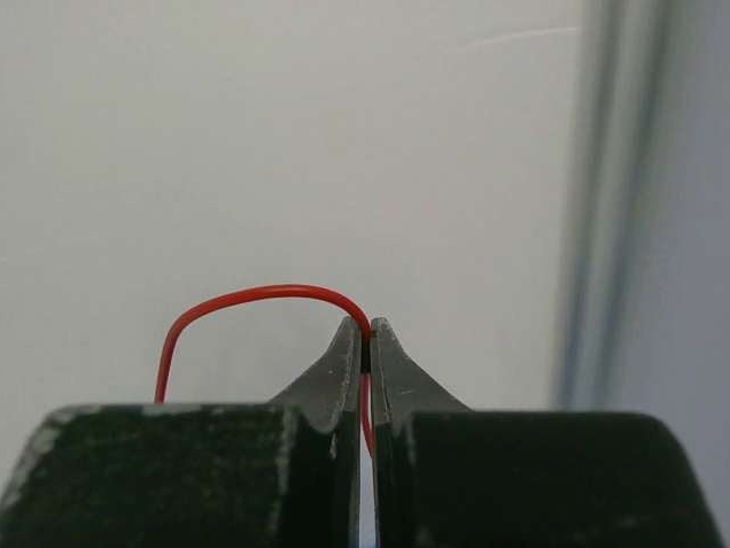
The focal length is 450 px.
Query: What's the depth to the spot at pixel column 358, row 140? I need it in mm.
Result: approx. 212 millimetres
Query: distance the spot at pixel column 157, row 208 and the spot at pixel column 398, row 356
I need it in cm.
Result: approx. 14.3 centimetres
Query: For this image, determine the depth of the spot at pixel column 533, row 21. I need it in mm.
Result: approx. 209 millimetres
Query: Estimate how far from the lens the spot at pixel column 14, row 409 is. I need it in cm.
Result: approx. 21.3 centimetres
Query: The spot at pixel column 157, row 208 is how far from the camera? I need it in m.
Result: approx. 0.198 metres
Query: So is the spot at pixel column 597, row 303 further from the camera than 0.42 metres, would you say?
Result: no
